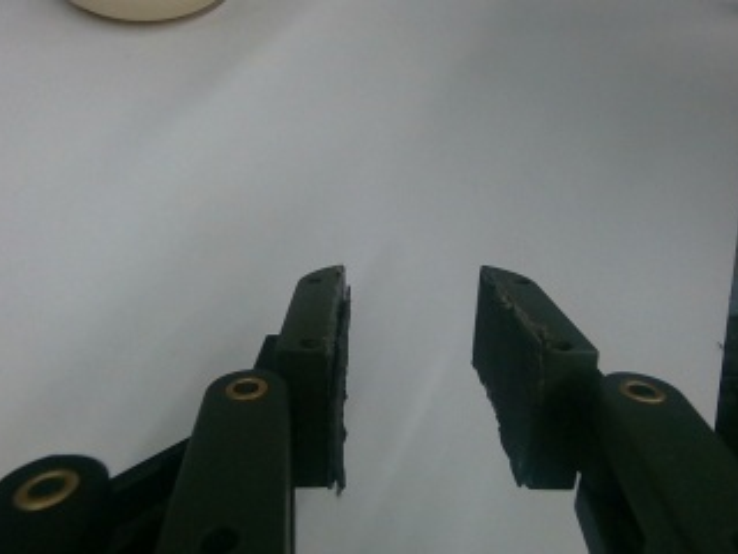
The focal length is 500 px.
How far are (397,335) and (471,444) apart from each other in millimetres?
46

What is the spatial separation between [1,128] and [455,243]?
201 mm

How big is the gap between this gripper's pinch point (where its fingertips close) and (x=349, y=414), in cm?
7.4

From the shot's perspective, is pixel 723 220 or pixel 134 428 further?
pixel 723 220

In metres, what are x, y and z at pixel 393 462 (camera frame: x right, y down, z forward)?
(0.008, 0.062, 0.167)

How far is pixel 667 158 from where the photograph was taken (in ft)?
0.832

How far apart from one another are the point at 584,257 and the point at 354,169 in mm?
108

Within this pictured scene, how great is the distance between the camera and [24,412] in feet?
0.528

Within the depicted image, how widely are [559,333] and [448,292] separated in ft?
0.399

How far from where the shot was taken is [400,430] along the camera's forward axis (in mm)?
172

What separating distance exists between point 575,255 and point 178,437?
6.80 inches

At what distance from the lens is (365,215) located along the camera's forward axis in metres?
0.214

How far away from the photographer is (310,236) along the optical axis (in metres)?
0.206

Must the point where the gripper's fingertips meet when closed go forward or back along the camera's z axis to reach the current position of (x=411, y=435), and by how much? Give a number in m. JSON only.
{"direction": "forward", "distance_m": 0.059}

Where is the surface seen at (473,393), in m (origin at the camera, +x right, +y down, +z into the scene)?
(0.038, 0.042, 0.182)

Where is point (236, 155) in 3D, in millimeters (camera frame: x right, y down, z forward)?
(-59, -54, 221)

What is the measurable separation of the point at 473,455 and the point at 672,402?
0.111 meters

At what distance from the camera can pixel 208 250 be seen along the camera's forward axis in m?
0.197

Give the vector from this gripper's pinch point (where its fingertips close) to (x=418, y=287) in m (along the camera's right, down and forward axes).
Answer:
(0.010, -0.003, 0.087)

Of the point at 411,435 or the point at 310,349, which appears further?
the point at 411,435

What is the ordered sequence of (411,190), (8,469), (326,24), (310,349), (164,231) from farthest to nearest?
(326,24)
(411,190)
(164,231)
(8,469)
(310,349)

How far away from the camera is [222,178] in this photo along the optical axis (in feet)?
0.703

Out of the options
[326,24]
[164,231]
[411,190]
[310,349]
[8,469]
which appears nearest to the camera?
[310,349]

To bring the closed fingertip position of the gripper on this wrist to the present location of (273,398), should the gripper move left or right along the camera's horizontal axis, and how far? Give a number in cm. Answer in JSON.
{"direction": "left", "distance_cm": 2.3}

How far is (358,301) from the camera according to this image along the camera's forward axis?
19.4 cm

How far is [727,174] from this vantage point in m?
0.254

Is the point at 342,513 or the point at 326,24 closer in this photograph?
the point at 342,513
